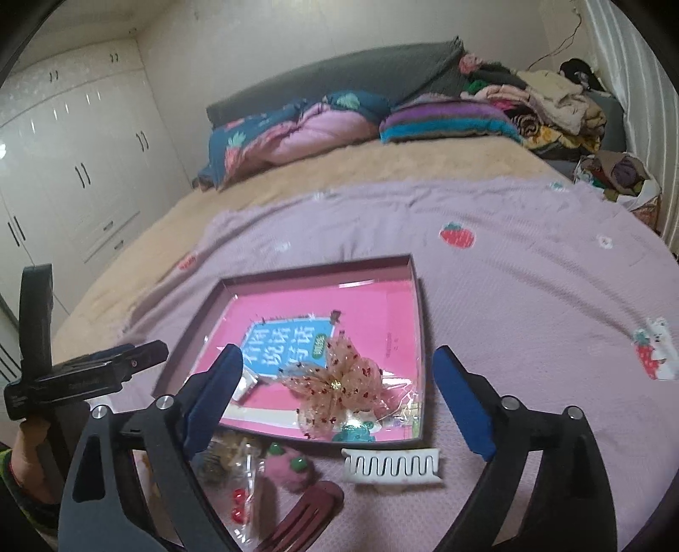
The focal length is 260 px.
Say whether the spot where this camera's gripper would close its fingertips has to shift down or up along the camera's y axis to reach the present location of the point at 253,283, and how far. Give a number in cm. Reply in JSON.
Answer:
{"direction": "up", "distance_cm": 3.0}

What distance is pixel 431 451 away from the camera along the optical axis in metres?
0.147

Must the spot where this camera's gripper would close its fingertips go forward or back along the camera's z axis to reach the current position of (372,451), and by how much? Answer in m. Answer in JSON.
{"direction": "forward", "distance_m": 0.030}

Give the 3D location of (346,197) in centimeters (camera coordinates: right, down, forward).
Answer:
(2.2, -19.2, 59.1)

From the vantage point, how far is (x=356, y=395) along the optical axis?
0.656ft

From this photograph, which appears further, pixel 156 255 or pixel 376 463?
pixel 156 255

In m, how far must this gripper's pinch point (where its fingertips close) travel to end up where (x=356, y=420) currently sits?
0.123

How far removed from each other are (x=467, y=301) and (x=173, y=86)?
10.111 ft

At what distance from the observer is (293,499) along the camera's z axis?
16.1 centimetres

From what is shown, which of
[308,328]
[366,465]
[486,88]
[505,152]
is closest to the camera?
[366,465]

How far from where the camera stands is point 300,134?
1119mm

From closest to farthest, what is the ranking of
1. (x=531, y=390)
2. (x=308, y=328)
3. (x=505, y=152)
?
1. (x=531, y=390)
2. (x=308, y=328)
3. (x=505, y=152)

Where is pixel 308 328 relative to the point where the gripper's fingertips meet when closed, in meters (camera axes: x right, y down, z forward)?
(-0.037, 0.023, 0.185)

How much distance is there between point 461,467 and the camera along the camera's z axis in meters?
0.149

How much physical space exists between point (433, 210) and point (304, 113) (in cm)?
106.1

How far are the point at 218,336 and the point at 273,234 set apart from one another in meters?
0.265

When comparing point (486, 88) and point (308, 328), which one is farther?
point (486, 88)

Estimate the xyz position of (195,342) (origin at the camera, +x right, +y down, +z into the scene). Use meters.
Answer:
(-0.205, 0.092, 0.330)

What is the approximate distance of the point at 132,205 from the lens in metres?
1.792

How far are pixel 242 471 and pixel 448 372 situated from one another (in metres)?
0.207

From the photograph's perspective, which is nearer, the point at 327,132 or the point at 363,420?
the point at 363,420

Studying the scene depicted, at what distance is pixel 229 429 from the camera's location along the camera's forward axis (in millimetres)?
208

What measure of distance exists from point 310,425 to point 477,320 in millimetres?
201

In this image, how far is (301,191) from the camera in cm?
76.5

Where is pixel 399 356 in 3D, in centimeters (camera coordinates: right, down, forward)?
(6.4, 7.9, 25.4)

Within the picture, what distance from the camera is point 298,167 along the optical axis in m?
1.068

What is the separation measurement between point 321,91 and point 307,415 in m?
2.044
